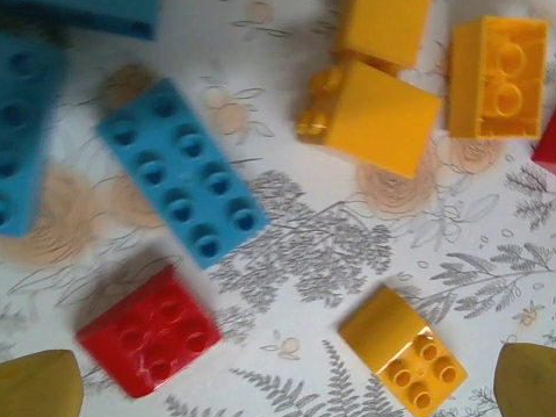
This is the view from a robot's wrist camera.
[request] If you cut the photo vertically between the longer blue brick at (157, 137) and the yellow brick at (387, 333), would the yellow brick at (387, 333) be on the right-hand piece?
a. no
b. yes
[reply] b
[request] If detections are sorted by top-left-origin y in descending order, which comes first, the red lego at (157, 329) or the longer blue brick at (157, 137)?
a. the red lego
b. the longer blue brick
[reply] a
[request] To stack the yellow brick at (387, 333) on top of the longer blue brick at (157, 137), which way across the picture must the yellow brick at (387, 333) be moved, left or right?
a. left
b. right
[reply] a
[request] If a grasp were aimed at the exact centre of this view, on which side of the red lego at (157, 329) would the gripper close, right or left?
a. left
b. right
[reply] b
